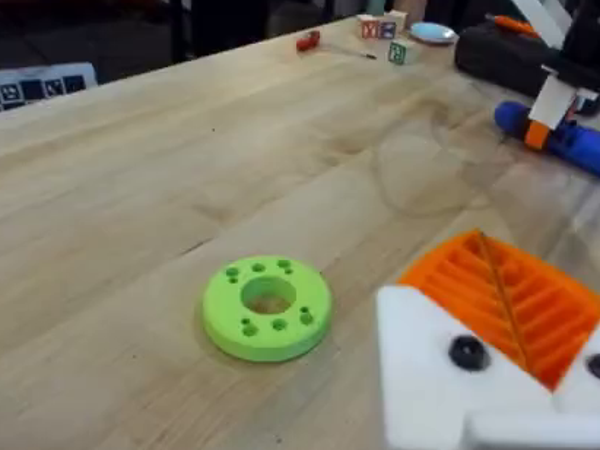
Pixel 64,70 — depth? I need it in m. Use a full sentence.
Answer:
In this image, the depth of pixel 64,70 is roughly 1.508 meters.
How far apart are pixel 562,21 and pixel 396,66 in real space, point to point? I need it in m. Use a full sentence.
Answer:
The vector from pixel 562,21 to pixel 396,66 has a length of 0.300 meters.
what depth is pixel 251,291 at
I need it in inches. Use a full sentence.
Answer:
The camera is separated from pixel 251,291 by 15.3 inches.
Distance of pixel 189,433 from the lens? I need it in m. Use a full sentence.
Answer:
The camera is separated from pixel 189,433 by 0.310 meters.
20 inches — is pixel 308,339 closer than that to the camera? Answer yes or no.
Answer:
yes
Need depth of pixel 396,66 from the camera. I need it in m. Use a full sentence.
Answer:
The estimated depth of pixel 396,66 from the camera is 0.821 meters.
